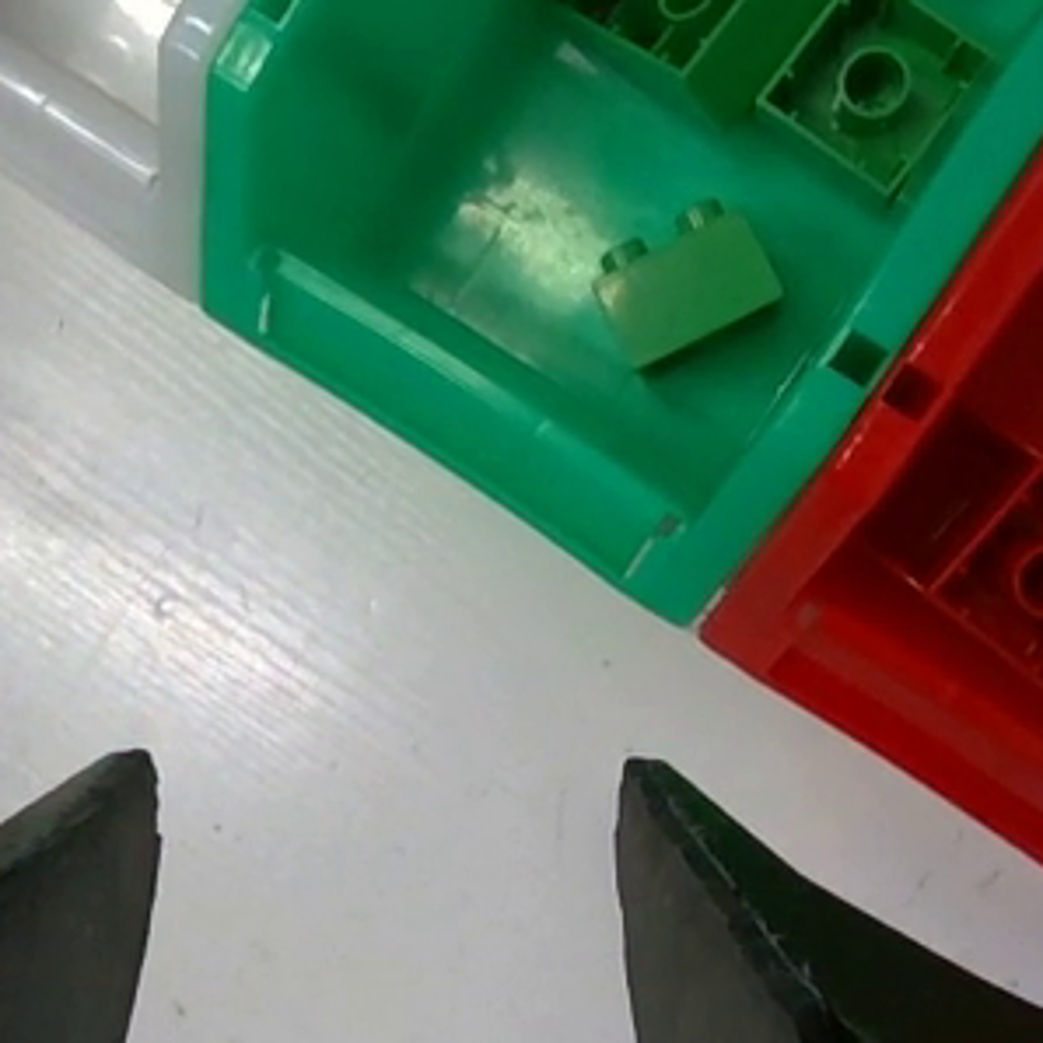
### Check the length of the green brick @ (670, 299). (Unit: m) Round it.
0.03 m

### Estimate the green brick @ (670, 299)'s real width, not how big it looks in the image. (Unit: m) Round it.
0.02 m

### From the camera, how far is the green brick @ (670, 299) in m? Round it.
0.26 m

